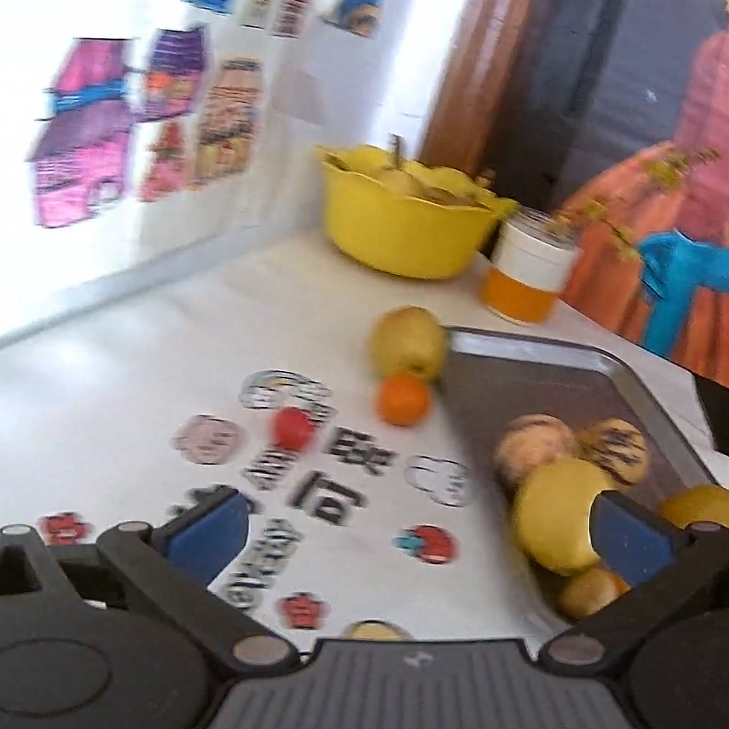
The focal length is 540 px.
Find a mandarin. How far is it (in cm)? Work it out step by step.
Position in the image: (404, 401)
Edges: (376, 394), (430, 406)
Span in the image = sqrt((430 - 376)**2 + (406 - 394)**2) = 55 px
Physical span ~ 3.4 cm
Distance from the camera = focal length * physical span / span in the image = 540 * 3.4 / 55 = 33.4 cm
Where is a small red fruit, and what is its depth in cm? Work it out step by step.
Position in the image: (293, 428)
Edges: (271, 420), (312, 439)
Span in the image = sqrt((312 - 271)**2 + (439 - 420)**2) = 45 px
Physical span ~ 2.4 cm
Distance from the camera = focal length * physical span / span in the image = 540 * 2.4 / 45 = 28.8 cm
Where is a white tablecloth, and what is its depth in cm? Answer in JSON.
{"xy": [53, 414], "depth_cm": 22.7}
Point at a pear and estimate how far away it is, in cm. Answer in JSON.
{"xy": [408, 343], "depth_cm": 34.5}
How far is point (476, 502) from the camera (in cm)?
29.3
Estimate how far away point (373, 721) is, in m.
0.05
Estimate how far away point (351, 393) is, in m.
0.35
